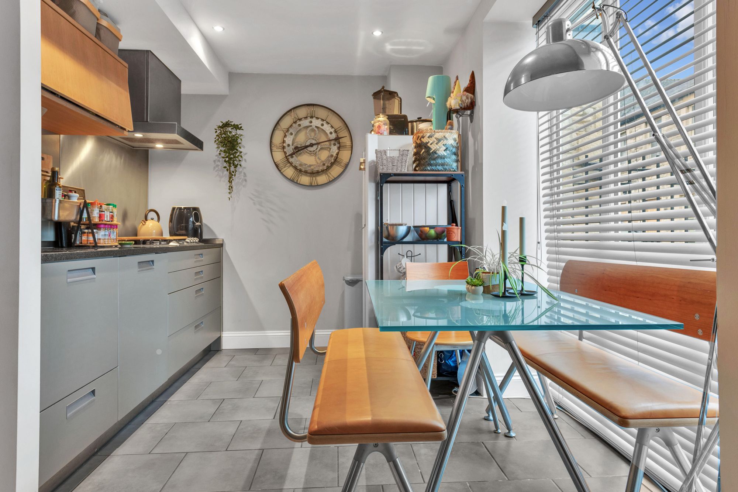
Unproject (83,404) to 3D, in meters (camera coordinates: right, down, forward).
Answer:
(-1.16, 0.64, 1.66)

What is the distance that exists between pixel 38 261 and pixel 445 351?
2.20 meters

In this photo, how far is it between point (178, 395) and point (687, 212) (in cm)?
277

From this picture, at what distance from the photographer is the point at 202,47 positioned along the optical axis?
3.07 meters

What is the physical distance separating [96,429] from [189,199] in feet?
7.76

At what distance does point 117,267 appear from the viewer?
1920 millimetres

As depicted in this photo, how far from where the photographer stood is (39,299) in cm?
127

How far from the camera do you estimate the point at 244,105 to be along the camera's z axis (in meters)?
3.77

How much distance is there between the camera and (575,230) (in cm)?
217

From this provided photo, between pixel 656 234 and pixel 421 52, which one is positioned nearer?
pixel 656 234

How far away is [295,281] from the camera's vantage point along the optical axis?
131 cm

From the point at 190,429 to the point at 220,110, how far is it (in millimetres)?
2796

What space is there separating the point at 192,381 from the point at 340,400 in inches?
82.0

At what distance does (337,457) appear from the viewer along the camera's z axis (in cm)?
180

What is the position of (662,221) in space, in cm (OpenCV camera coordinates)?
(116, -10, 161)

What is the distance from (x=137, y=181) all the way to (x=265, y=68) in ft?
4.89

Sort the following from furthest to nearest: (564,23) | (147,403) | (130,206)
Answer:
(130,206) → (147,403) → (564,23)

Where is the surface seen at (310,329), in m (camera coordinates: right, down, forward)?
(-0.22, 0.31, 1.52)

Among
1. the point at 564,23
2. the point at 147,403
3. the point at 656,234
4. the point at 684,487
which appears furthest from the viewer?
the point at 147,403

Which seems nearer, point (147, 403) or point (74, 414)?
point (74, 414)

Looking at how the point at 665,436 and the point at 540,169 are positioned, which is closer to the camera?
the point at 665,436

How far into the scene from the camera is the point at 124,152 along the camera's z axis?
3.29m

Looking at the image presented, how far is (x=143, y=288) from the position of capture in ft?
7.18
